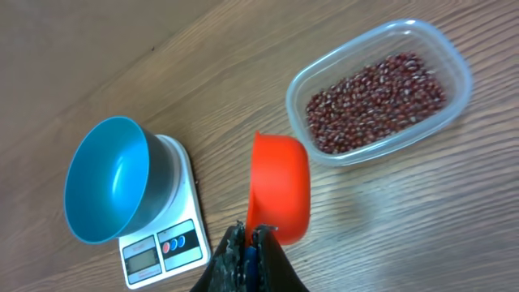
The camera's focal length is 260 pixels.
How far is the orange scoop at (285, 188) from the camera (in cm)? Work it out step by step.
True span ≈ 2.9 cm
Opposite edges: (250, 186), (309, 191)
Apparent span = √((309 - 250)² + (191 - 186)²) = 59 px
Distance = focal length · true span / apparent span = 260 · 2.9 / 59 = 12.8 cm
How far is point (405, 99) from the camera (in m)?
0.267
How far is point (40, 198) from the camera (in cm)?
58.5
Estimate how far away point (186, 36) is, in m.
0.513
